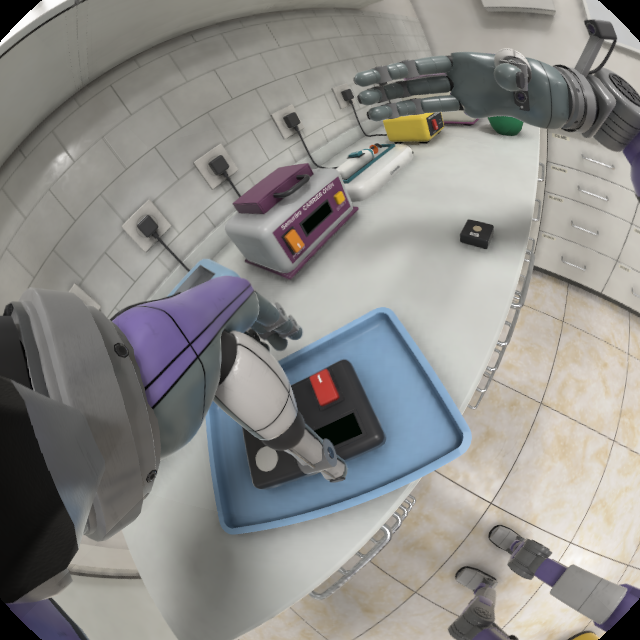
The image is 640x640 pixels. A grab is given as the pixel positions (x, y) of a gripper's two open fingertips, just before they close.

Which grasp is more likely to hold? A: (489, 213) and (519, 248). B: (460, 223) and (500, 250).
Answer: B

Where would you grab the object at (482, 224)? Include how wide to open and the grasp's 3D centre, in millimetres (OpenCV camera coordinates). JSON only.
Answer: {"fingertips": [[455, 231], [498, 242]], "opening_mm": 63, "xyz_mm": [209, -110, 283]}

